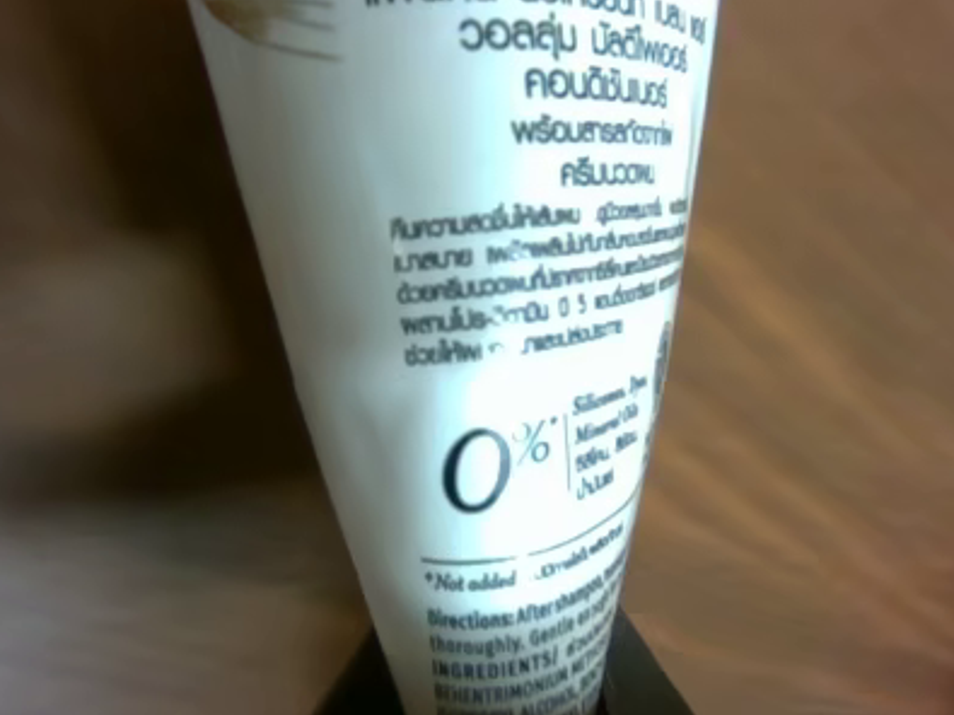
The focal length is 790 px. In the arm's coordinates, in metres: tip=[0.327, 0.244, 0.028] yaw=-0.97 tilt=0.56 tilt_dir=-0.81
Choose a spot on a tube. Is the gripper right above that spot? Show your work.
Tube: at (457, 61)
Spot straight below the gripper: (394, 516)
Error right in the picture ≈ -0.011 m, after correcting for the viewing angle (in raw pixels, the point is right of the landing spot)
Error up in the picture ≈ 0.066 m
Picture right, in the arm's axes = (cos(yaw), sin(yaw)) = (cos(-0.97), sin(-0.97)) = (0.565, -0.825)
Picture up, in the arm's axes = (-sin(yaw), cos(yaw)) = (0.825, 0.565)
Move = error right × picture right + error up × picture up = -0.011 × (0.565, -0.825) + 0.066 × (0.825, 0.565) = (0.048, 0.046) m
Target = tip + move = (0.327, 0.244) + (0.048, 0.046) = (0.375, 0.290) m
Length of the move = √(0.048² + 0.046²) = 0.066 m
Lined up (within 0.02 m)? 0.066 ≥ 0.02, so no
